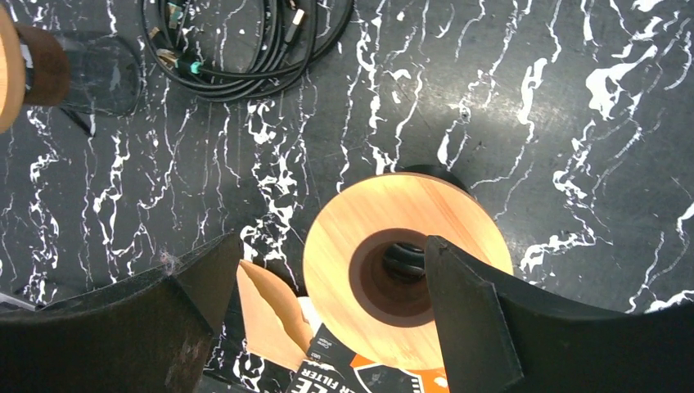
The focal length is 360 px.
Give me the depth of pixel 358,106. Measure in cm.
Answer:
Its depth is about 33.3 cm.
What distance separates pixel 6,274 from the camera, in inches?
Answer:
Looks like 20.8 in.
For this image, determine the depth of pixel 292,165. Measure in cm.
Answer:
That's 36.4 cm.
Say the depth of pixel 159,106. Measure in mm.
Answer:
I'd estimate 392 mm.
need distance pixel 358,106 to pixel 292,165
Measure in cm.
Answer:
approx 9.0 cm
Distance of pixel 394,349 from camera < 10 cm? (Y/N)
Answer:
N
